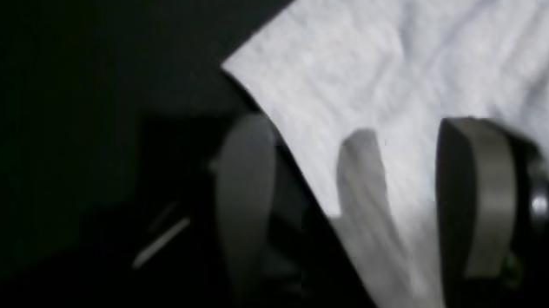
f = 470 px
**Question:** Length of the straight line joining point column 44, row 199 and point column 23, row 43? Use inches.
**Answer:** Around 2.3 in.

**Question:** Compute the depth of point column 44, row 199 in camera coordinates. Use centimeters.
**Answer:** It's about 18.5 cm away.

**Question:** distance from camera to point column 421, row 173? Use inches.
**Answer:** That's 6.7 in.

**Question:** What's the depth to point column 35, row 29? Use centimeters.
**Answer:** Somewhere near 19.8 cm.

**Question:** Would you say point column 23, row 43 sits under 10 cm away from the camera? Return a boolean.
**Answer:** false

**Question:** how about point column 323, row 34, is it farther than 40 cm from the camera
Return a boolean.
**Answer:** false

